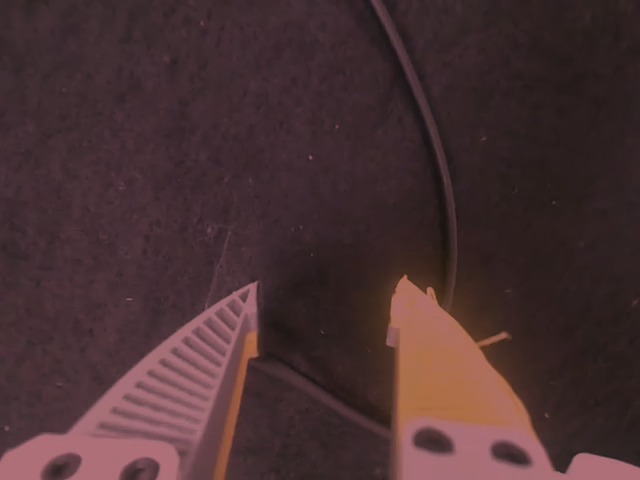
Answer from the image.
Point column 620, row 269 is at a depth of 0.142 metres.
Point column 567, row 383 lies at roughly 0.148 metres from the camera.
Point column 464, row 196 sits 0.136 metres from the camera.
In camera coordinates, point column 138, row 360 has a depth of 0.139 metres.
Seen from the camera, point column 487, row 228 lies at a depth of 0.138 metres.
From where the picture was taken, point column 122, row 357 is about 0.139 metres away.
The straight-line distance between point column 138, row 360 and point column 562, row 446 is 0.141 metres.
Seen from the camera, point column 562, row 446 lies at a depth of 0.152 metres.
